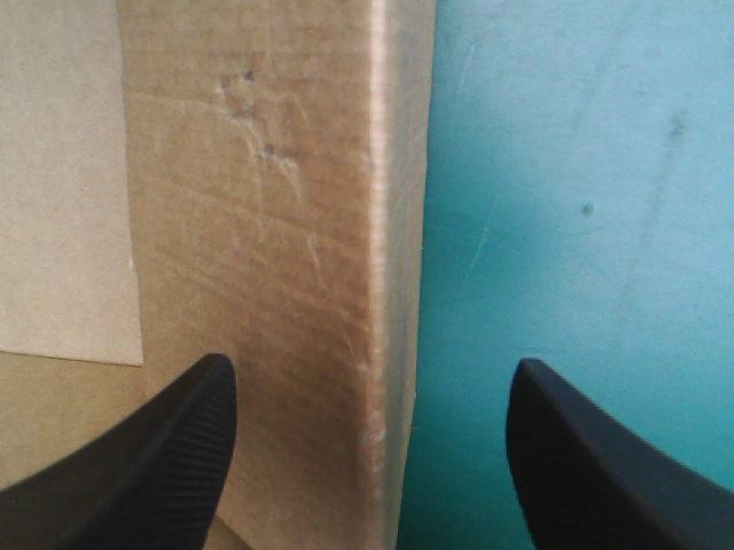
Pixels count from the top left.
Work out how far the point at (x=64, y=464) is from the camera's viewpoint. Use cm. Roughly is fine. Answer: The z-distance from the camera to the point at (x=64, y=464) is 8 cm.
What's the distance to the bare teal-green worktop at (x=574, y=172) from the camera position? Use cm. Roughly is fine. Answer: The distance between the lens and the bare teal-green worktop at (x=574, y=172) is 19 cm.
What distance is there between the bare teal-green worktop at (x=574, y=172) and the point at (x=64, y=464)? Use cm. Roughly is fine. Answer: The point at (x=64, y=464) lies at a distance from the bare teal-green worktop at (x=574, y=172) of about 17 cm.
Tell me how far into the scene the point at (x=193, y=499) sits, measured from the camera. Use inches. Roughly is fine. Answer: Seen from the camera, the point at (x=193, y=499) lies at a depth of 4 in.
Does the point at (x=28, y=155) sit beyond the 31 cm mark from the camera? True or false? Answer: False.
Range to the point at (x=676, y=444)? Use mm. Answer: The distance from the camera to the point at (x=676, y=444) is 207 mm.
